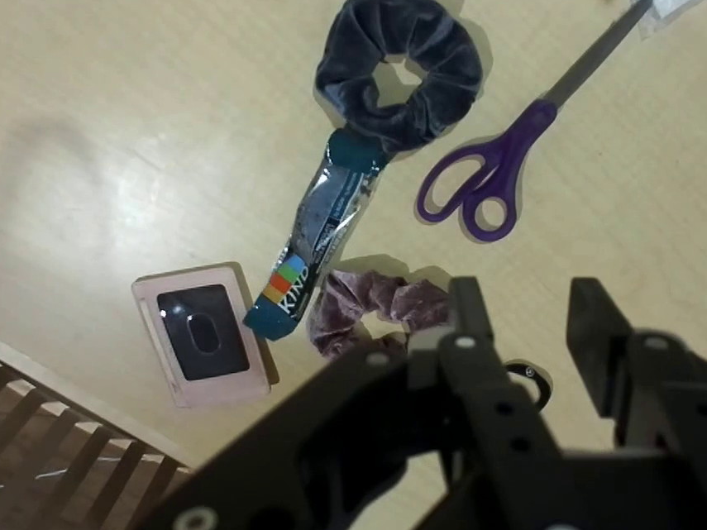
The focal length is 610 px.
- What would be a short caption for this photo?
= Small everyday items on a pale tabletop
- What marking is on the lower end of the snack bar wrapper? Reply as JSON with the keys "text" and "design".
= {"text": "KIND", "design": "colored blocks beside the lettering"}
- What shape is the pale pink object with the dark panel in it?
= It is a rectangle with rounded corners.
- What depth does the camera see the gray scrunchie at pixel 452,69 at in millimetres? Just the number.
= 374
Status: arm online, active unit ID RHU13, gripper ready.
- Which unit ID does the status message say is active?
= The active unit ID is RHU13.
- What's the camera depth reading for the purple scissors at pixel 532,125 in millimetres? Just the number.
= 387
